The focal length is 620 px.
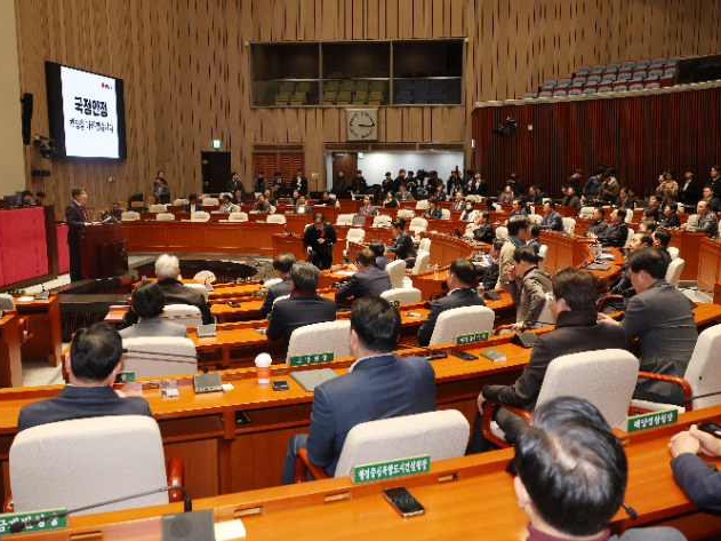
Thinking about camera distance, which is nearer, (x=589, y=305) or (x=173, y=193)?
(x=589, y=305)

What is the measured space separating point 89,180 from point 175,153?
428 cm

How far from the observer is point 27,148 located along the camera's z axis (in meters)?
11.6

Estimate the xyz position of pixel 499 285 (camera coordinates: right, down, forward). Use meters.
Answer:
(1.38, 0.15, 6.11)

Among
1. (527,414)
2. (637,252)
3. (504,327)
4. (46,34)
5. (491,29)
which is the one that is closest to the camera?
(527,414)

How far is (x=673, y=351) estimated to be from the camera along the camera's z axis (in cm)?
323

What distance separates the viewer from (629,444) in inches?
81.7

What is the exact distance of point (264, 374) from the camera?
9.53 feet

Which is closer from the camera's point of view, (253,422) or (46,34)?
(253,422)

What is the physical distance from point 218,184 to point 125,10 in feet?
17.3

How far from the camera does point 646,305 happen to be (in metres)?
3.23

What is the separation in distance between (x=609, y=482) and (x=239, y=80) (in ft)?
60.9

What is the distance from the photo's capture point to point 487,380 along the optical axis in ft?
11.2

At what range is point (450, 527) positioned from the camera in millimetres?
1591

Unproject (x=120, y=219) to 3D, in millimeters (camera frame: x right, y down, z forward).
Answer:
(-5085, -1090, 13204)

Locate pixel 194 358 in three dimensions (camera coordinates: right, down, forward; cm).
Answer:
(-85, 45, 319)

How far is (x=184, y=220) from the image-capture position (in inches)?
526

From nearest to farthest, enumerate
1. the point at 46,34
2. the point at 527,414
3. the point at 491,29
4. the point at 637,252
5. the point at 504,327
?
the point at 527,414 < the point at 637,252 < the point at 504,327 < the point at 46,34 < the point at 491,29

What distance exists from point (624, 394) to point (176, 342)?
2110mm

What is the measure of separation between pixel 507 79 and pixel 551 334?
16288mm

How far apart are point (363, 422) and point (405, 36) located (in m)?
17.4

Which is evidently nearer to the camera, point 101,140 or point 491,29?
point 101,140

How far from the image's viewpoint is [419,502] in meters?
1.71
